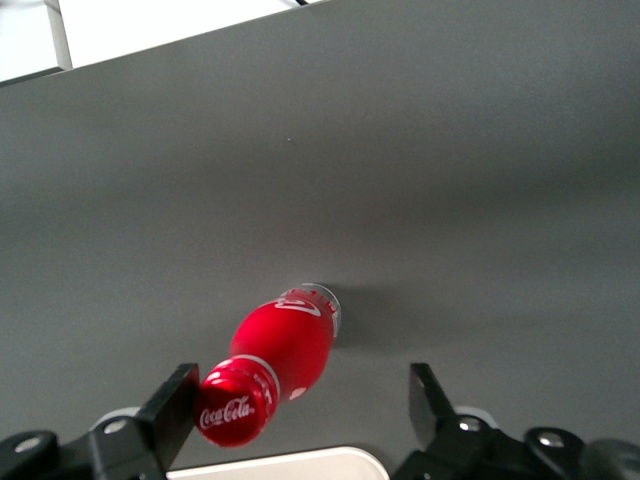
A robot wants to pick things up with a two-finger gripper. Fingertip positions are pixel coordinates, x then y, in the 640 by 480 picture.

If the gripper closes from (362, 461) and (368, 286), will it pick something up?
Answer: No

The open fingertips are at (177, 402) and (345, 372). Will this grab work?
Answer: Yes

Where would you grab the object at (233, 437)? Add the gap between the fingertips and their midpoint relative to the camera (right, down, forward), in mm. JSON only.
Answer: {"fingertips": [[224, 323], [316, 407]], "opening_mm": 51, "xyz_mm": [-23, 52, 159]}

